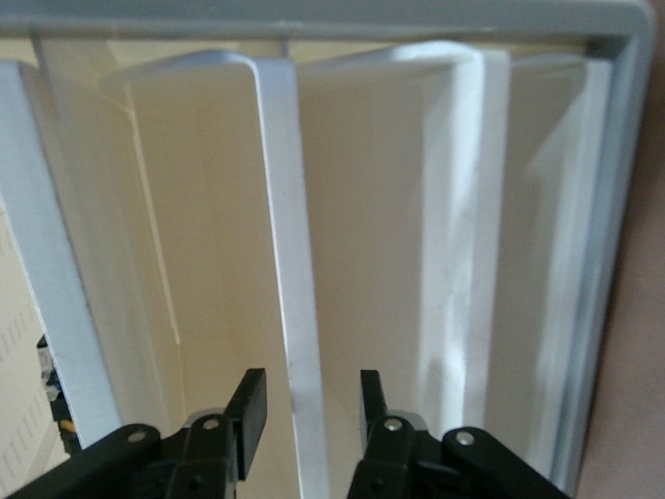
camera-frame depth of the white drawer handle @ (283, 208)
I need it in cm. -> 12.4 centimeters.
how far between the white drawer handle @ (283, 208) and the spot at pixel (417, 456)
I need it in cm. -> 8.0 centimeters.
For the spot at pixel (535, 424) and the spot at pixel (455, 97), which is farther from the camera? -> The spot at pixel (535, 424).
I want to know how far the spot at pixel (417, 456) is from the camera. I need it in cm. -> 10.8 centimeters.
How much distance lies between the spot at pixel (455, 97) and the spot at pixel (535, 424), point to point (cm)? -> 18.1 centimeters.
